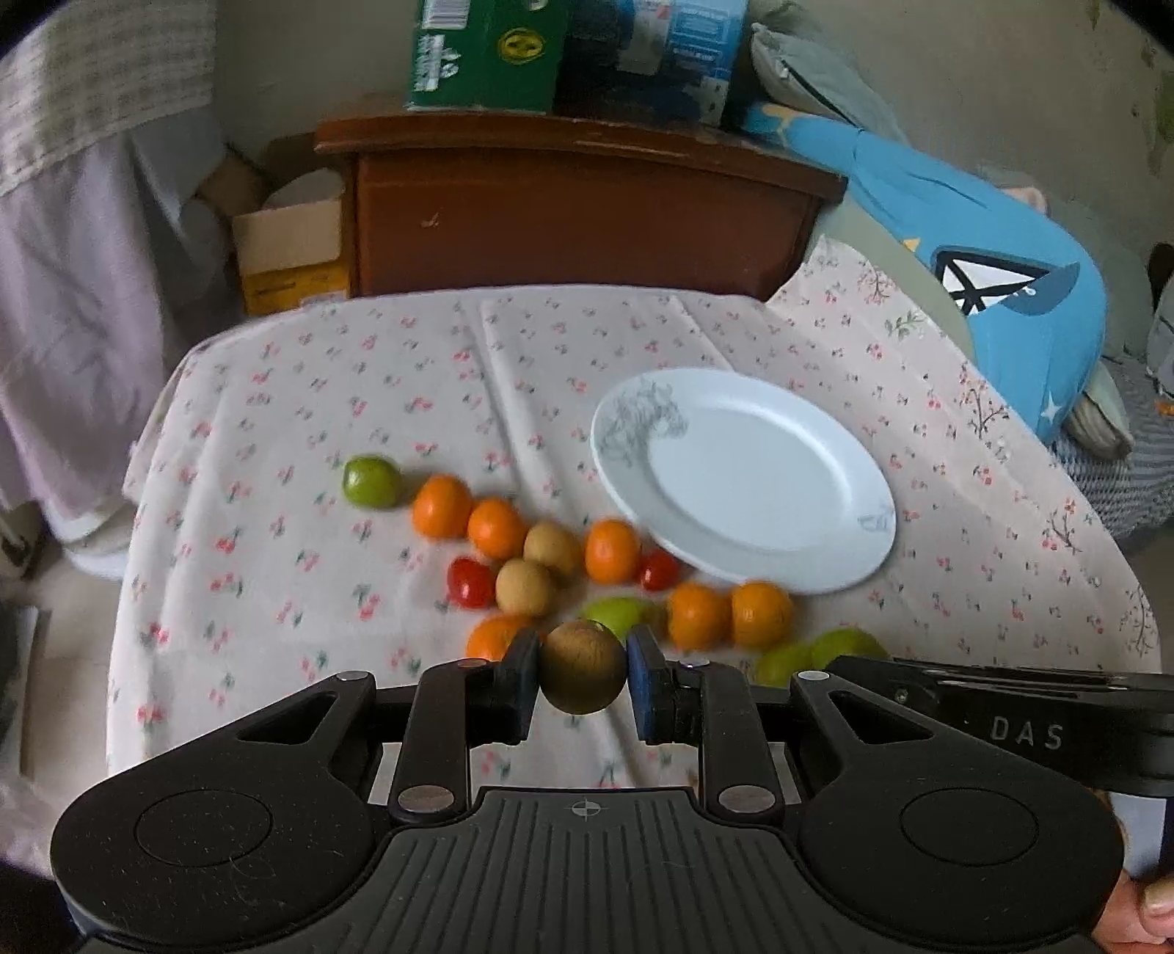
> If the arm drove the camera straight at either of the round brown fruit near (580, 657) or the orange near (442, 508) at the same speed, which would leave more time to stop before impact?
The orange.
> If each half of the frame held a separate inventory, which half's inventory, right or left, would be missing the cherry-print cloth near (258, 588)?
Right.
